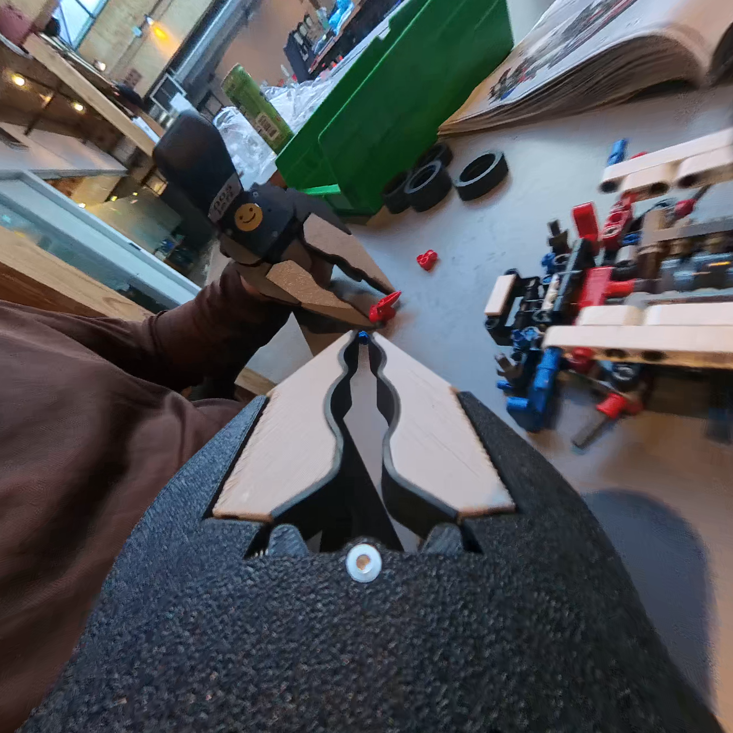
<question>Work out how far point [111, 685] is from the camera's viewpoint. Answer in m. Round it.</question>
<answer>Approximately 0.04 meters.</answer>
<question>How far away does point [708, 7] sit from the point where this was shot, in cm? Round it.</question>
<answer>Approximately 17 centimeters.</answer>
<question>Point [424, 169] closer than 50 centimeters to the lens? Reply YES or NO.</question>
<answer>YES.</answer>
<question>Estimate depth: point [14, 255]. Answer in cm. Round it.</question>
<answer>Approximately 62 centimeters.</answer>
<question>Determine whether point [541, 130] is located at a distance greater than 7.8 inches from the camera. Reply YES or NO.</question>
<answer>YES.</answer>
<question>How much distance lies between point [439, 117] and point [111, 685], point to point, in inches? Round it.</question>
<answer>Approximately 19 inches.</answer>
